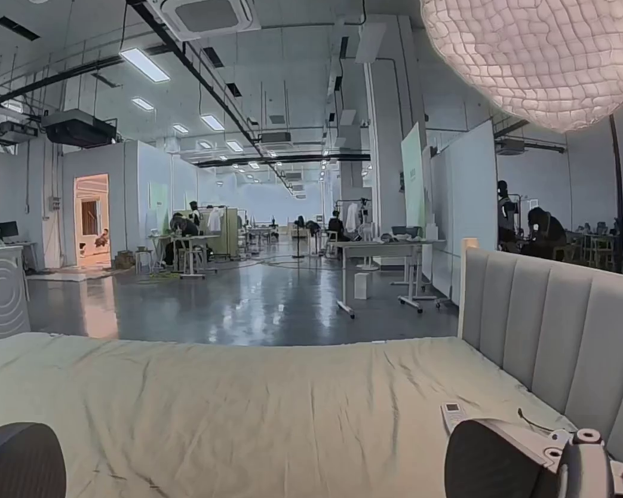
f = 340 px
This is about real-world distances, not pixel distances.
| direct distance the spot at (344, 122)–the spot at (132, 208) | 5.10m |
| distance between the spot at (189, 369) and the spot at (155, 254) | 6.07m |
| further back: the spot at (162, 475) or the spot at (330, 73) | the spot at (330, 73) |
